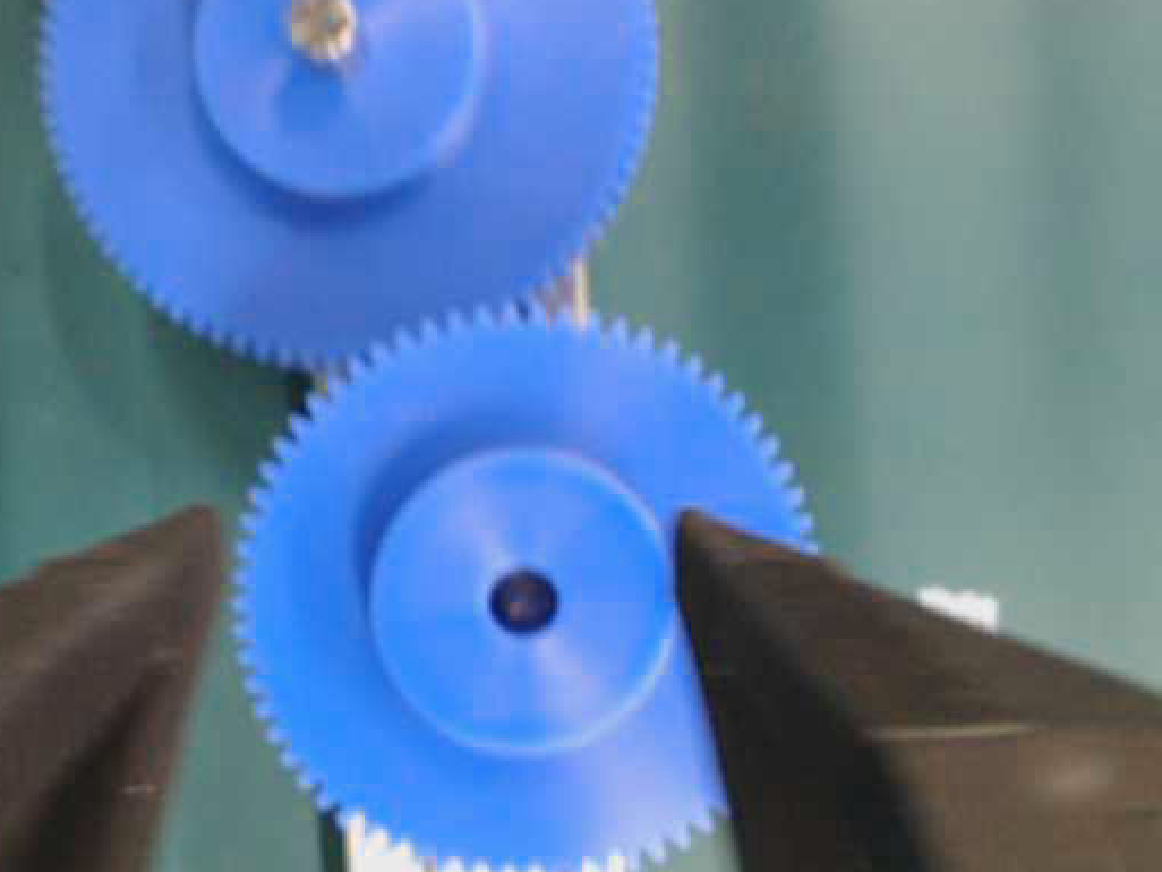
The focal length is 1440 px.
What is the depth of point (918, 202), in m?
0.31
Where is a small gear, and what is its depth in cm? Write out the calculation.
Pixel: (467, 653)
Edges: (420, 855), (597, 319)
Span in the image = sqrt((597 - 420)**2 + (855 - 319)**2) = 564 px
Real span ~ 9.7 cm
Distance from the camera = focal length * real span / span in the image = 1440 * 9.7 / 564 = 24.8 cm
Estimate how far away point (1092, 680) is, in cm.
10.3
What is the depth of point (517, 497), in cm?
24.2
